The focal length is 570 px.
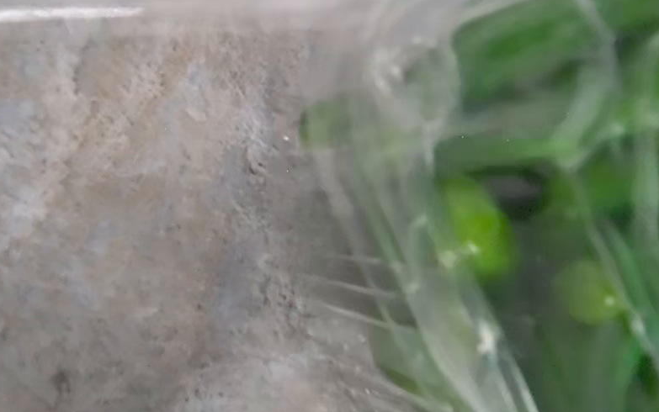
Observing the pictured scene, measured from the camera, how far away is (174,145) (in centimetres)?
10.9

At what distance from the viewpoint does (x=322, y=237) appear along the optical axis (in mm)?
132

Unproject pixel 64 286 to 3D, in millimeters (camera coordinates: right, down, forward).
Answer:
(-49, 14, 97)

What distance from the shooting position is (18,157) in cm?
9.1

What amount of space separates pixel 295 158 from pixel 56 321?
59 millimetres

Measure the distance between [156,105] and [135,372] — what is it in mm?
48

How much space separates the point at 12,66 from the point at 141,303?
0.159 feet

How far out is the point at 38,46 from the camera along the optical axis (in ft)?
0.305

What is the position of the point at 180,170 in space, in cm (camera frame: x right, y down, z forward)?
(-3.1, -0.7, 11.0)

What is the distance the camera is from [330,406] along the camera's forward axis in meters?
0.133

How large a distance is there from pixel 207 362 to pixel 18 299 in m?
0.039

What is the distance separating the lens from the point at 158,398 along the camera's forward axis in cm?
10.8

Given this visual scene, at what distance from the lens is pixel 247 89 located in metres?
0.119

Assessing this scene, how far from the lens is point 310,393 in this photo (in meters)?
0.130

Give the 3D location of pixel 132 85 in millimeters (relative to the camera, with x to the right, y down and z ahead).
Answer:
(-39, -22, 104)

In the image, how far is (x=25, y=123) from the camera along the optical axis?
0.092 meters
